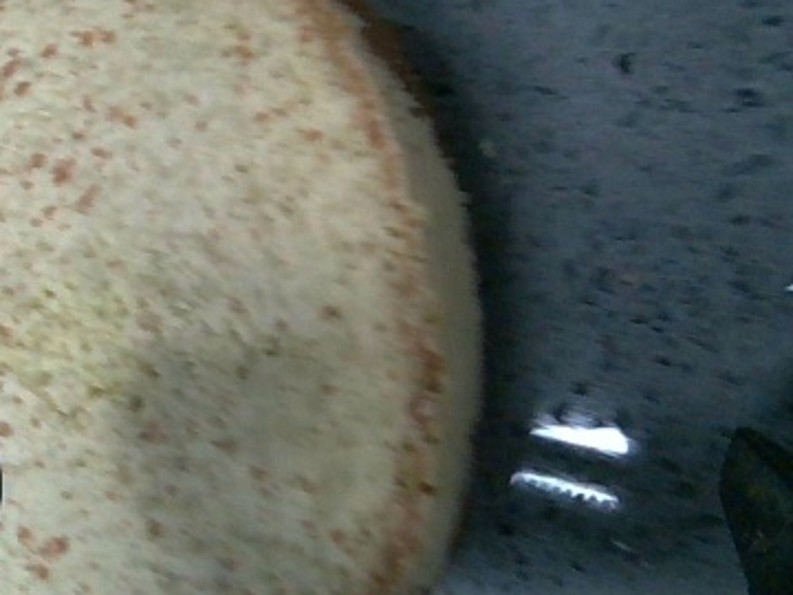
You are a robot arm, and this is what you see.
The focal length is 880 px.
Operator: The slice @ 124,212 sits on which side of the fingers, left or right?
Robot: Left, I think.
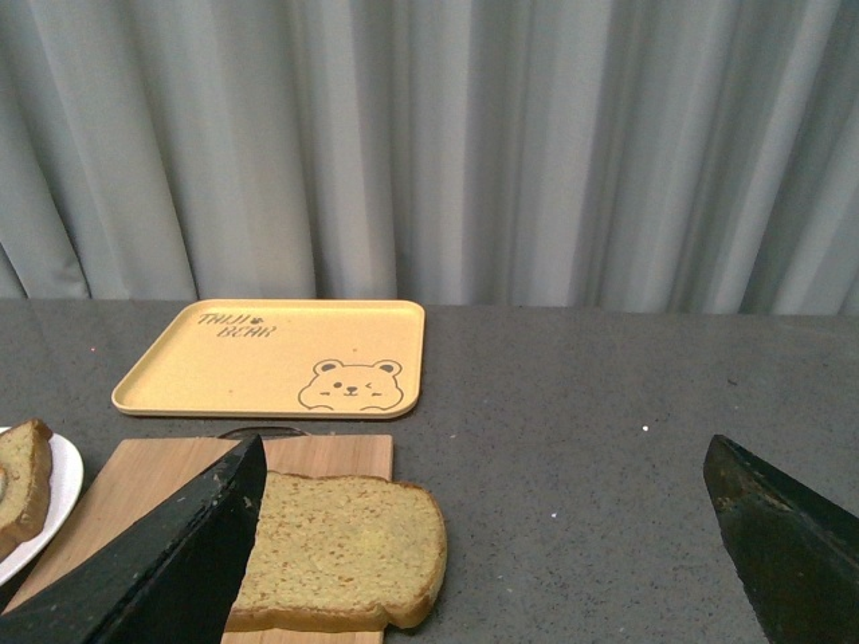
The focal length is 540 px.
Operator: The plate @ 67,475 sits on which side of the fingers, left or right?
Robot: Left, I think.
